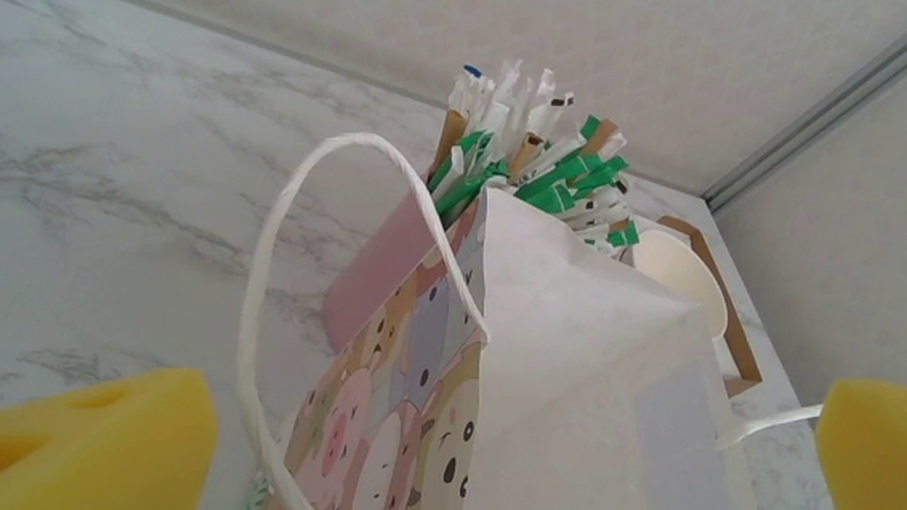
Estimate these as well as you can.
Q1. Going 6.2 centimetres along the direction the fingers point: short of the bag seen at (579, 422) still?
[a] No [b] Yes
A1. b

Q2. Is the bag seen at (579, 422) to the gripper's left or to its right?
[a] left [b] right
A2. b

